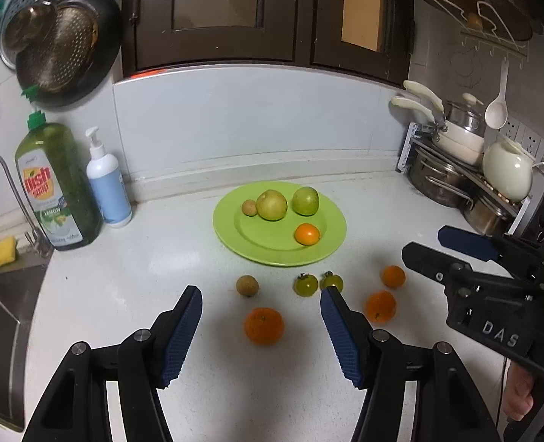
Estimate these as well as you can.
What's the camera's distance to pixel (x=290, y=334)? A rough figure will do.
~244mm

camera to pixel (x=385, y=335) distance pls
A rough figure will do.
~73mm

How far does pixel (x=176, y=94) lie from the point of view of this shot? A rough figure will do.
~347mm

